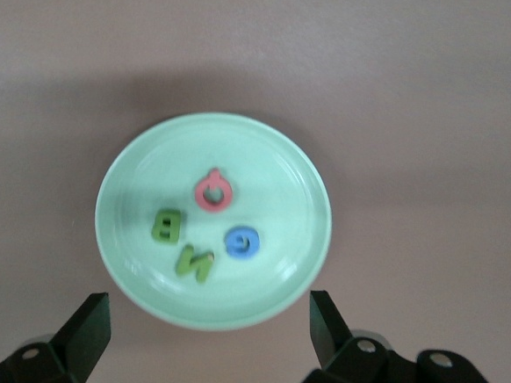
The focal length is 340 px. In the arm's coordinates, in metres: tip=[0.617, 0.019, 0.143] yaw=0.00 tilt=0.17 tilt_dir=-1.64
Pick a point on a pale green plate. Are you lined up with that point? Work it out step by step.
Pale green plate: pixel (287, 185)
Going straight down, the gripper lands at: (219, 197)
Gap right in the picture ≈ 0.059 m
Gap up in the picture ≈ 0.010 m
Picture right, in the arm's axes = (cos(yaw), sin(yaw)) = (cos(0.00), sin(0.00)) = (1.000, 0.000)
Picture up, in the arm's axes = (-sin(yaw), cos(yaw)) = (0.000, 1.000)
Move = gap right × picture right + gap up × picture up = 0.059 × (1.000, 0.000) + 0.010 × (0.000, 1.000) = (0.059, 0.010) m
Goal = tip + move = (0.617, 0.019) + (0.059, 0.010) = (0.676, 0.029) m
Distance to move = √(0.059² + 0.010²) = 0.060 m
Lined up (within 0.02 m)? 0.060 ≥ 0.02, so no
